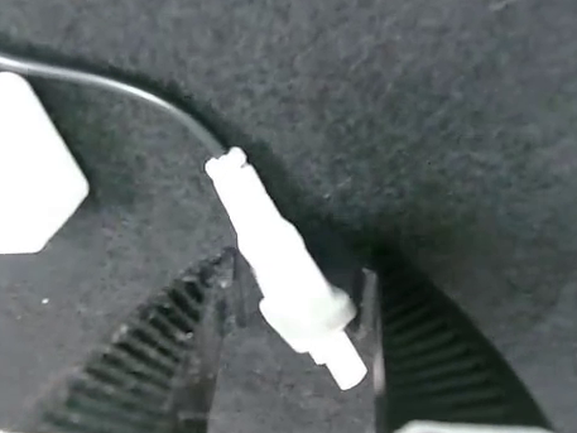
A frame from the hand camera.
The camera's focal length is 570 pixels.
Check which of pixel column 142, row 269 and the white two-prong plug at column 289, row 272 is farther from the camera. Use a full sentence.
Of the pair pixel column 142, row 269 and the white two-prong plug at column 289, row 272, the one farther out is pixel column 142, row 269.
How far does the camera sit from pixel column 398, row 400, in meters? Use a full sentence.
From the viewpoint of this photo, pixel column 398, row 400 is 0.089 meters away.
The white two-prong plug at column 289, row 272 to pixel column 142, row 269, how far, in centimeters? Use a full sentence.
The estimated distance from pixel column 142, row 269 to the white two-prong plug at column 289, row 272 is 4.1 centimeters.
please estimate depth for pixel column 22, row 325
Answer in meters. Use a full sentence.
Measured from the camera, pixel column 22, row 325 is 0.155 meters away.
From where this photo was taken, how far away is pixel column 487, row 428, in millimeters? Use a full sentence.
Pixel column 487, row 428 appears at a camera distance of 83 millimeters.
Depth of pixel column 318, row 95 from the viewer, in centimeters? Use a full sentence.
Along the camera's viewing axis, pixel column 318, row 95 is 9.7 centimeters out.
